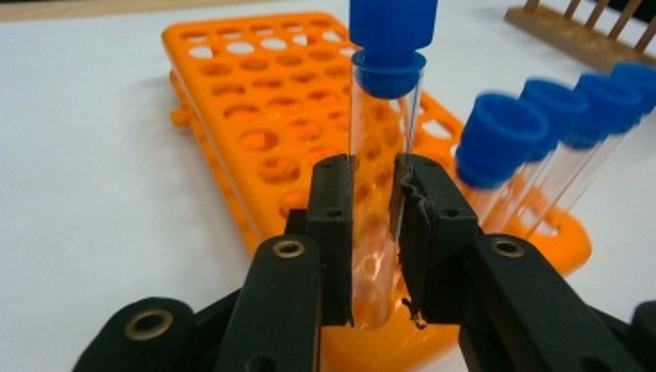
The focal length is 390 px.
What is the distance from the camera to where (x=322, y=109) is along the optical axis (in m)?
0.202

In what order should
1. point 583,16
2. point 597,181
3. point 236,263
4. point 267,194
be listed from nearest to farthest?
point 267,194
point 236,263
point 597,181
point 583,16

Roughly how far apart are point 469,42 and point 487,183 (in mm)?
381

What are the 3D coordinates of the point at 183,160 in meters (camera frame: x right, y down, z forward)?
(-0.087, -0.016, 0.234)

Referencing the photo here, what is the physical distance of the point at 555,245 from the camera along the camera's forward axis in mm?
154

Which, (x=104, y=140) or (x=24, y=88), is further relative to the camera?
(x=24, y=88)

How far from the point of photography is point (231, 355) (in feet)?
0.162

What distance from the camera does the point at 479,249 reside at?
6.9cm

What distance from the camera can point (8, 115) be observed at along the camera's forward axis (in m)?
0.245

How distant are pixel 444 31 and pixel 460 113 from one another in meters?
0.164

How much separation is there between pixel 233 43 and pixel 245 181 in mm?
127

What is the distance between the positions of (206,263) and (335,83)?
0.120 m

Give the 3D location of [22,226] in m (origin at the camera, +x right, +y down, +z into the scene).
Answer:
(-0.147, 0.019, 0.190)

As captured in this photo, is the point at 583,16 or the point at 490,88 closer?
the point at 490,88

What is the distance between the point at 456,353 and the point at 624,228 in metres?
0.150

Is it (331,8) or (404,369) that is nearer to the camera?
(404,369)

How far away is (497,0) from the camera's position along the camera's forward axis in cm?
51.9

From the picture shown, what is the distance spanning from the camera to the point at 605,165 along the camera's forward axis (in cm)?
27.6

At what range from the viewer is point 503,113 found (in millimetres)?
87

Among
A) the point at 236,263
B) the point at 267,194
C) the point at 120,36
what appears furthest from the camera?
the point at 120,36

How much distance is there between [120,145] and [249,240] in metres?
0.121

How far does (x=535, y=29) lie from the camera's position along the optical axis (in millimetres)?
435

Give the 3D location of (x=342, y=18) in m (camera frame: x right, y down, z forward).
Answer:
(0.015, -0.180, 0.413)
